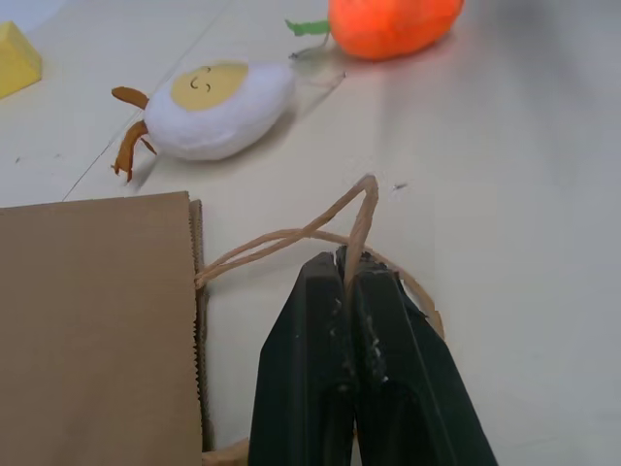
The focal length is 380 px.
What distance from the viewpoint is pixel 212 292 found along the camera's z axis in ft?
0.554

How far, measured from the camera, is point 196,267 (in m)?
0.170

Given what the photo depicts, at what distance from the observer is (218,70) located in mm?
227

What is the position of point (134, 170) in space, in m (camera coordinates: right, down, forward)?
(-0.114, -0.042, 0.247)

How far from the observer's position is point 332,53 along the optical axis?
0.286 m

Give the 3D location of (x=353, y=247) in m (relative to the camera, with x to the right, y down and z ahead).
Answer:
(0.010, 0.003, 0.086)

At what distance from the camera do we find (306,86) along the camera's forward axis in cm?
26.4

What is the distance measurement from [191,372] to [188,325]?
19 millimetres

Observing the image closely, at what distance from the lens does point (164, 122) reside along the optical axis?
211 mm

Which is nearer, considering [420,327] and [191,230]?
[420,327]

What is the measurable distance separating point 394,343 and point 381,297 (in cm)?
1.0

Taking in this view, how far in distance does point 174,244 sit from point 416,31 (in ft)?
0.667

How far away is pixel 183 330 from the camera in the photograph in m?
0.149

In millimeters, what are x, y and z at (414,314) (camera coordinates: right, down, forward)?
(19, 15, 70)

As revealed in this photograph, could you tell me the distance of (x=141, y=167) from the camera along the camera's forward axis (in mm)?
248

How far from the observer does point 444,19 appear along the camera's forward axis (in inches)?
9.81

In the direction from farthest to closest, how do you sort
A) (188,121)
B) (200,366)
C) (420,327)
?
(188,121), (200,366), (420,327)

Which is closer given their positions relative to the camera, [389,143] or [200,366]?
[200,366]

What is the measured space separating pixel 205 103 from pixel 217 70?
3.0 cm

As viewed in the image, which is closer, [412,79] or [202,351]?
[202,351]

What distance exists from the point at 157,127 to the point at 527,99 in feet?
0.684

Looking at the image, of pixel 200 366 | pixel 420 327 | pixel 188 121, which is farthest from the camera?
pixel 188 121

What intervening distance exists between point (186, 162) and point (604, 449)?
0.235 metres
